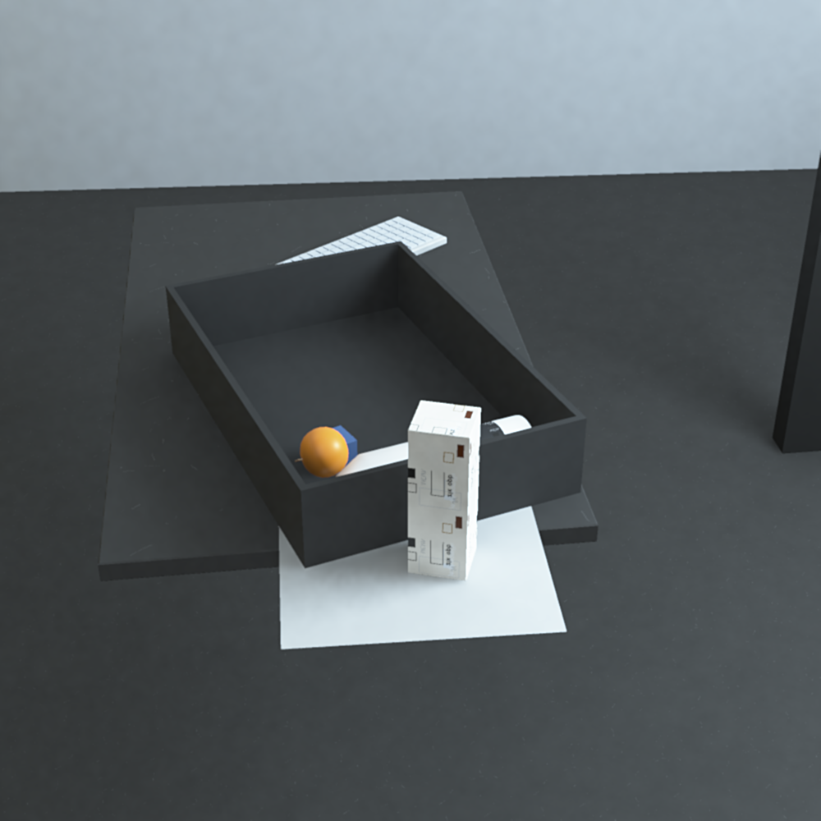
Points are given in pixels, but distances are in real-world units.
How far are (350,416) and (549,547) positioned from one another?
0.967 meters

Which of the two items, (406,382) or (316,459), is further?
(406,382)

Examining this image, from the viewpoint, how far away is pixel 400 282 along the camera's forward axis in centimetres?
227.7

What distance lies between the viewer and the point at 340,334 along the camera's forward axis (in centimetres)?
222.9

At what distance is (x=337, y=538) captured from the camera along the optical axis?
1717 millimetres

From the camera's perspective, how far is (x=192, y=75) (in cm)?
429.3

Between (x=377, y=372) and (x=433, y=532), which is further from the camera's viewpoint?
(x=377, y=372)

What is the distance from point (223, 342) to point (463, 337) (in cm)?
39.9

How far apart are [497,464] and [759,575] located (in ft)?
3.950

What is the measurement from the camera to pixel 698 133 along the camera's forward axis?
178.18 inches

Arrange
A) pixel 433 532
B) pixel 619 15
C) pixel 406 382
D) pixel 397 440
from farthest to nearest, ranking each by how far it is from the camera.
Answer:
pixel 619 15, pixel 406 382, pixel 397 440, pixel 433 532

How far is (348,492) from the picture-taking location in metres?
1.689

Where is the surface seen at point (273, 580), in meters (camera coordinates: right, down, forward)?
(-0.277, 0.344, 2.769)

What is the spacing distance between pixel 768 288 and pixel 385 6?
1.459 meters

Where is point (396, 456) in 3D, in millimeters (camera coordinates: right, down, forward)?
(-19, 60, 1773)

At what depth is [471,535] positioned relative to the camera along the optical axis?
5.577ft

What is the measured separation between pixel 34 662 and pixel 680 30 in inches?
114.07

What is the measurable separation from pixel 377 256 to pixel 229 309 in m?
0.260

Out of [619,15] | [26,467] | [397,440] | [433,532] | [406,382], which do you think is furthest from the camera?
[619,15]

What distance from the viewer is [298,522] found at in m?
1.700

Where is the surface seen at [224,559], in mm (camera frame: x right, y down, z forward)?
(-238, 191, 1750)

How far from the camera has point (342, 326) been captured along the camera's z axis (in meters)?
2.253
